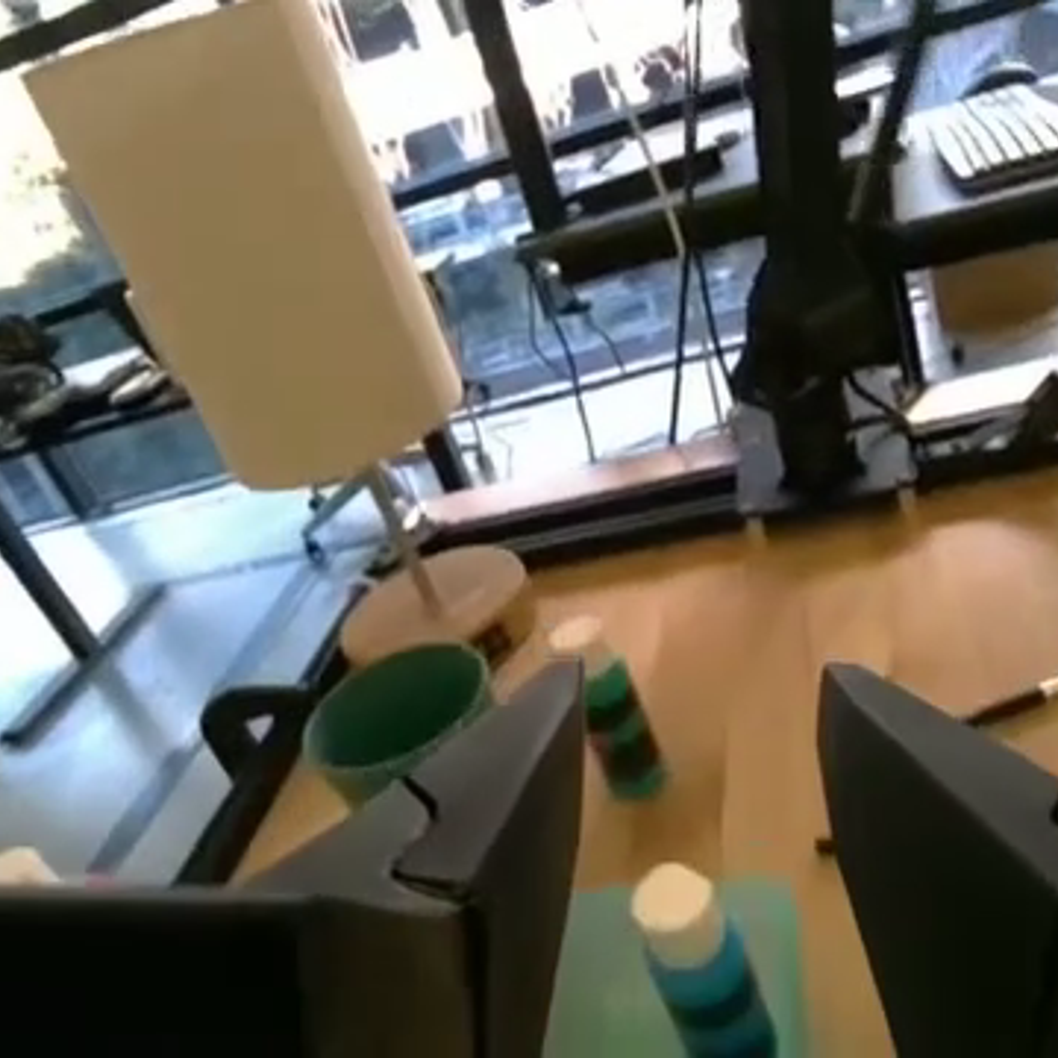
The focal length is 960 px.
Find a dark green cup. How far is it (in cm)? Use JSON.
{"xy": [404, 703], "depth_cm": 45.2}
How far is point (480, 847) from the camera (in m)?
0.064
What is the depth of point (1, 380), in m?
2.359
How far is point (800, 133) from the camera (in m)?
0.535
